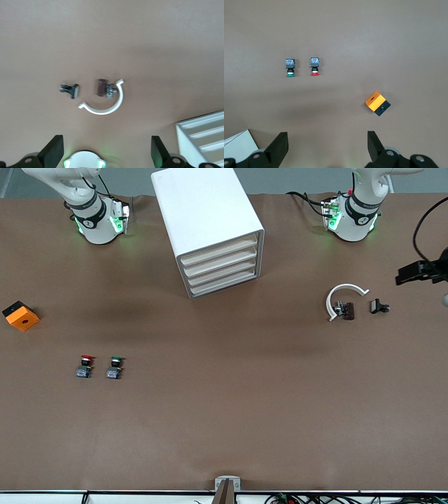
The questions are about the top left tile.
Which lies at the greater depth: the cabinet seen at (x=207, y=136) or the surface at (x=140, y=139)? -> the surface at (x=140, y=139)
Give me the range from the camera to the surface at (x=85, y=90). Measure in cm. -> 57 cm
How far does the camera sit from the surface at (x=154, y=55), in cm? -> 54 cm
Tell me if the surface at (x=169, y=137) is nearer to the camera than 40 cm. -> no
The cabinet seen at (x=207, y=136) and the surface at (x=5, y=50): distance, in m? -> 0.81 m
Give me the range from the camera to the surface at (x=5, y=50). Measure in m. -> 0.51 m
